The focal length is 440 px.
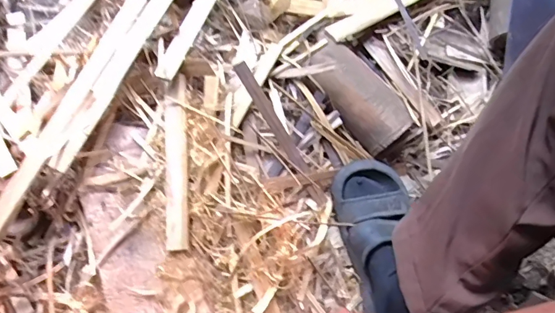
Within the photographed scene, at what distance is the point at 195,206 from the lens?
542 mm

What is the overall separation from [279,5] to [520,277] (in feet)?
1.622

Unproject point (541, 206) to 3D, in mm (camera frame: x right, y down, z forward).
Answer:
(223, 42, 371)

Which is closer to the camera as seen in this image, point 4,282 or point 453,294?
point 453,294

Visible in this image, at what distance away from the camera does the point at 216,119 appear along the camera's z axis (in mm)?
576

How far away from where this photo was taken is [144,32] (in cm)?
58.9

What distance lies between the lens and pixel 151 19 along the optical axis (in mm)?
595

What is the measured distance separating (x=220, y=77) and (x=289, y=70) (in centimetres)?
9.4

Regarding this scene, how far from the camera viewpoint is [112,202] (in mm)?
574

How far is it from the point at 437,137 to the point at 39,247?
580 mm

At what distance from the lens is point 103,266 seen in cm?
55.9

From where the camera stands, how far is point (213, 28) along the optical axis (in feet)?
2.164

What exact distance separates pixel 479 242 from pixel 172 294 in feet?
1.174

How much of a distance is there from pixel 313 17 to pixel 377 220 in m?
0.301

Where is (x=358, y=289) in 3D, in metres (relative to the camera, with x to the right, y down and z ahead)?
(0.110, 0.181, 0.598)

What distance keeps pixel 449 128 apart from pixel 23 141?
0.589 meters

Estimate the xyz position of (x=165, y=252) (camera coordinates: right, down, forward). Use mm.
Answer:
(-143, 122, 561)

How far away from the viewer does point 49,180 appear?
24.04 inches

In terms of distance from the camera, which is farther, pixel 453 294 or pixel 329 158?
pixel 329 158

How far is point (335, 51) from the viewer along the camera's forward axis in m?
0.604

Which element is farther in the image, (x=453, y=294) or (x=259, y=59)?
(x=259, y=59)
